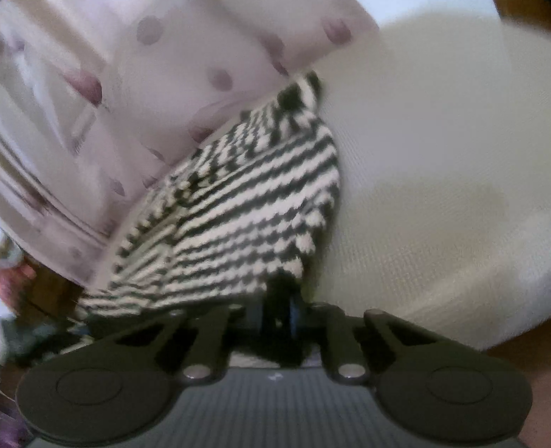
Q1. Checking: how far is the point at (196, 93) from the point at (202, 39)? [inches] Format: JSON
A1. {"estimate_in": 6}

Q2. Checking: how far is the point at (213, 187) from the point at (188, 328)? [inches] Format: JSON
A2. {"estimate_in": 12}

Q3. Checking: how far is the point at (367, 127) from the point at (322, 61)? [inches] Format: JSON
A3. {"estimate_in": 15}

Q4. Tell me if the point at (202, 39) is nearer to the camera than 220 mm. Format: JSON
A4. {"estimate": false}

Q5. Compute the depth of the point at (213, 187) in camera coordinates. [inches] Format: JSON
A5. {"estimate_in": 14}

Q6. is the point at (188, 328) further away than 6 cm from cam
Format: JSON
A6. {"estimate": true}

